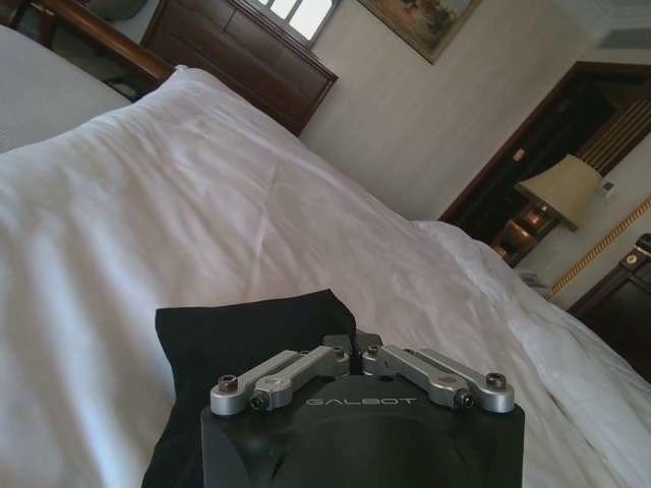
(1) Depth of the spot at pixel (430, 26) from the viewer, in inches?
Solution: 118.1 inches
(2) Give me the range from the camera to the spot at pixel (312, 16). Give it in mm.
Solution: 2885 millimetres
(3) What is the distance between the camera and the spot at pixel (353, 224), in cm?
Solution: 95.4 centimetres
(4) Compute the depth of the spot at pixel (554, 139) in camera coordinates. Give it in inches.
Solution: 130.6 inches
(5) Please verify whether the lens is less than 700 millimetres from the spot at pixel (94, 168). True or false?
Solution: True
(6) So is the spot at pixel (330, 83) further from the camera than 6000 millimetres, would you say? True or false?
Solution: False
